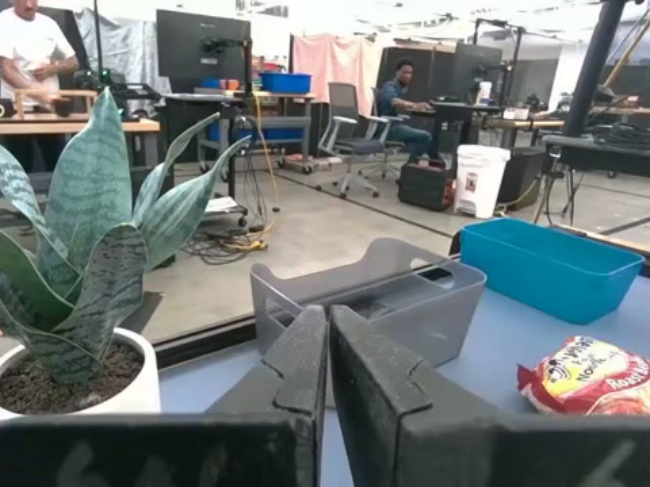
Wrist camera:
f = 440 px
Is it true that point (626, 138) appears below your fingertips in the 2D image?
No.
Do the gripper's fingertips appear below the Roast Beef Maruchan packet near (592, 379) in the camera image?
No.
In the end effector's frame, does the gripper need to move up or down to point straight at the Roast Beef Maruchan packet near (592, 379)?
Down.
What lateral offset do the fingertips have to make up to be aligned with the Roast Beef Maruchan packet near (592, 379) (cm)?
Right by 22.6 cm.
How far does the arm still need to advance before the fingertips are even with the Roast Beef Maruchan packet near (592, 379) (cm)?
18.7 cm.
